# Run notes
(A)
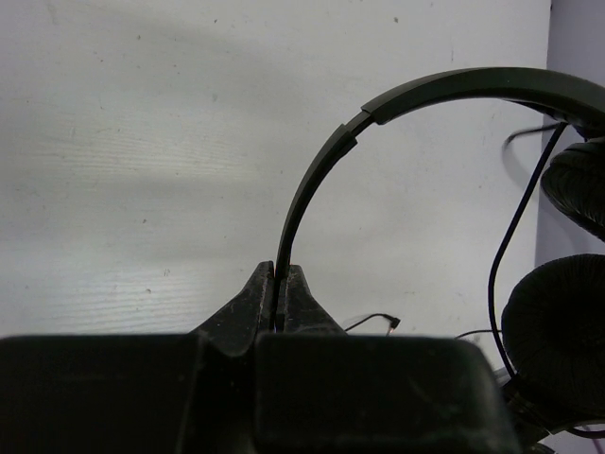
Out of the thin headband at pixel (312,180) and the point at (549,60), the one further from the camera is the point at (549,60).
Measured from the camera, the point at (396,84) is 43.6 cm away.
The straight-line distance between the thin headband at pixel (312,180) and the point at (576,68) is 78.9 cm.
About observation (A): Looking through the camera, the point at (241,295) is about 10.7 cm away.
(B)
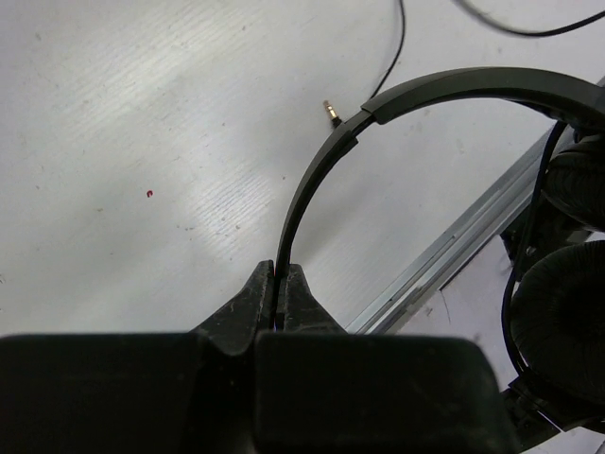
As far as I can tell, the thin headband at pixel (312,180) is 12.0 cm from the camera.
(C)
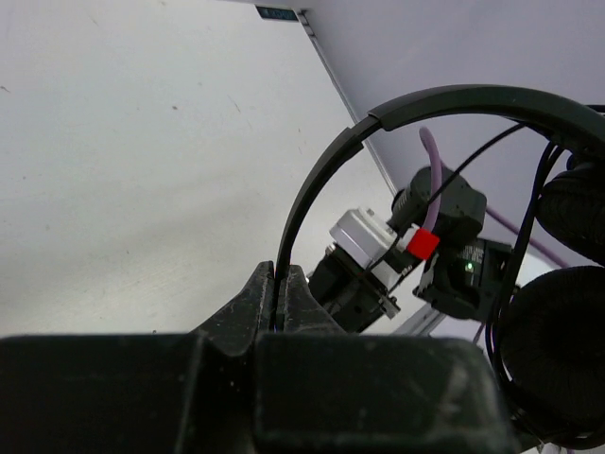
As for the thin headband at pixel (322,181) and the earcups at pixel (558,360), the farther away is the earcups.
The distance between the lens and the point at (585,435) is 14.7 cm.
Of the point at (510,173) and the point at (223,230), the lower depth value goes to the point at (223,230).
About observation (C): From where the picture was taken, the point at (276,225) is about 59.4 cm away.
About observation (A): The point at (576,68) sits 66.2 cm from the camera.
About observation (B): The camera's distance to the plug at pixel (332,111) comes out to 28.0 cm.
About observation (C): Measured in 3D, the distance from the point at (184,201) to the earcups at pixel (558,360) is 46.3 cm.
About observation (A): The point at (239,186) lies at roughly 33.3 cm from the camera.
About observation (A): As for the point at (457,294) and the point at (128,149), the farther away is the point at (457,294).
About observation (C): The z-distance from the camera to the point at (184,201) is 52.0 cm.
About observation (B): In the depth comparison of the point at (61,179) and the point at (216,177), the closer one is the point at (61,179).
